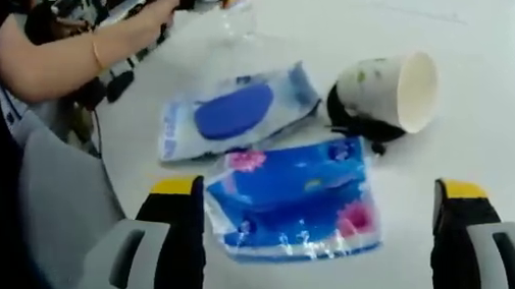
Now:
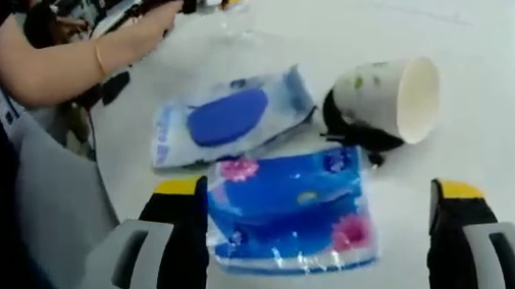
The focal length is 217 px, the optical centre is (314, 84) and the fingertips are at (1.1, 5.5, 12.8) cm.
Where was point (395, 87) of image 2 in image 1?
[395, 80]
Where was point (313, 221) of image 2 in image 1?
[319, 207]
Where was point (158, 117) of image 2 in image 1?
[165, 113]
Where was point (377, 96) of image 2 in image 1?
[379, 89]
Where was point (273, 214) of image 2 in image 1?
[281, 201]
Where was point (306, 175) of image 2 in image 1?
[312, 165]
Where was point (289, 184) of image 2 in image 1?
[295, 173]
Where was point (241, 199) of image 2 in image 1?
[249, 188]
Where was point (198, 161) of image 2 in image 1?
[206, 153]
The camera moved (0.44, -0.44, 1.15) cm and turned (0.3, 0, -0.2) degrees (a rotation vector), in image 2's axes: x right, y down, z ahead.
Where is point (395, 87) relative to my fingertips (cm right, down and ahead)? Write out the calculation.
Same point in image 1: (395, 80)
Lens distortion: small
With the camera's turn undone = (395, 80) rotated by (-0.3, 0, 0.2) degrees = (395, 81)
Shift in y = 81 − 87 = -6 px, too small to triangulate
Estimated depth ≈ 14.1 cm
Right of the camera ≈ 5.6 cm
Down from the camera ≈ 0.2 cm
Offset = (right, down, depth) − fingertips = (5.6, 0.2, 14.1) − (1.1, 5.5, 12.8) = (4.5, -5.3, 1.3) cm
Would closing now pinch that exact spot? no
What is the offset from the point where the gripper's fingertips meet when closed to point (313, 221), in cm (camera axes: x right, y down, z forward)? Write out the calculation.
Same point in image 1: (319, 207)
Lens distortion: too large to triangulate
Estimated depth ≈ 13.7 cm
Right of the camera ≈ 0.0 cm
Down from the camera ≈ 10.1 cm
Offset = (right, down, depth) − fingertips = (0.0, 10.1, 13.7) − (1.1, 5.5, 12.8) = (-1.1, 4.6, 0.9) cm
Would closing now pinch that exact spot? no
